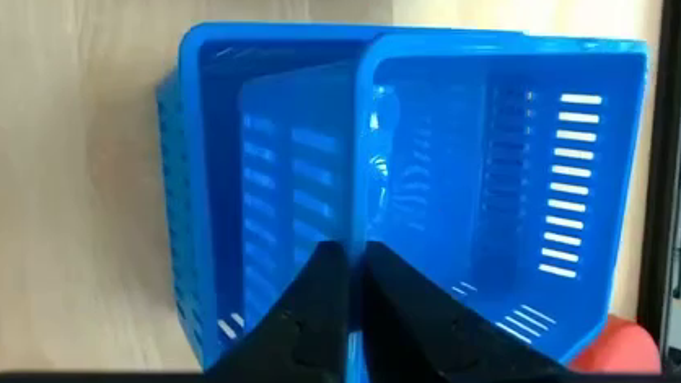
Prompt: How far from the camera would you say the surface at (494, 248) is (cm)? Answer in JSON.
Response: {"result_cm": 24}

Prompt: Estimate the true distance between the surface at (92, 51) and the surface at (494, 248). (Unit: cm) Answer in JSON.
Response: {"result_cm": 18}

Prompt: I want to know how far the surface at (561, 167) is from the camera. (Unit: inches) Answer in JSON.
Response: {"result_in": 8}

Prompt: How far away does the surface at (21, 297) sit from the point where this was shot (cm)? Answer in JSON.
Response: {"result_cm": 16}

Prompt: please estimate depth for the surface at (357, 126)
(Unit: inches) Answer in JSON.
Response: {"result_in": 4}

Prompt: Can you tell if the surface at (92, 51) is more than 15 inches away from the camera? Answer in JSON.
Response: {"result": false}

